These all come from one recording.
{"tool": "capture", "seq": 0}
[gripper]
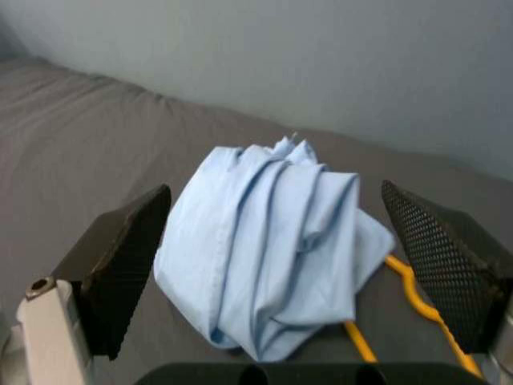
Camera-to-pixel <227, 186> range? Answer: 327 mm
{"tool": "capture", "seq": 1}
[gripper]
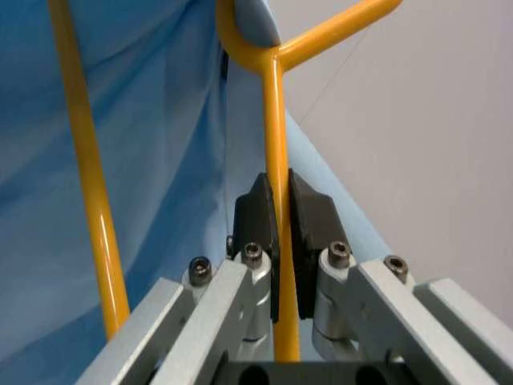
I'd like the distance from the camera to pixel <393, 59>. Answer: 510 mm
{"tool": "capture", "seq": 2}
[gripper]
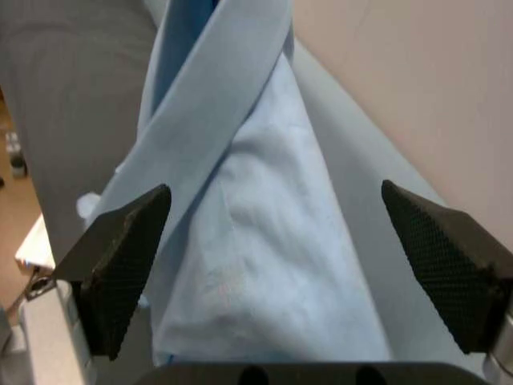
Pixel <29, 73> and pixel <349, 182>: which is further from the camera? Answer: pixel <29, 73>
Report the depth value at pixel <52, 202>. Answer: 695 mm
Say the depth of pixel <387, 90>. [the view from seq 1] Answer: 516 mm
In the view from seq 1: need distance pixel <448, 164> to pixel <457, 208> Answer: 64 mm
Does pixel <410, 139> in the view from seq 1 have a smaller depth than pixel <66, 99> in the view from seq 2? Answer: yes
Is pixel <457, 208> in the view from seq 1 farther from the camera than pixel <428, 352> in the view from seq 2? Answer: no
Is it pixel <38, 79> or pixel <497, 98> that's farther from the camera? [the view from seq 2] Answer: pixel <38, 79>
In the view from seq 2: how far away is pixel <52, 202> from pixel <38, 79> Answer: 328 mm
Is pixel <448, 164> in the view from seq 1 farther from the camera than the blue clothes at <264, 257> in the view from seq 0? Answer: yes
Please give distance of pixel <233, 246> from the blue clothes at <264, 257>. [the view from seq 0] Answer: 39 mm
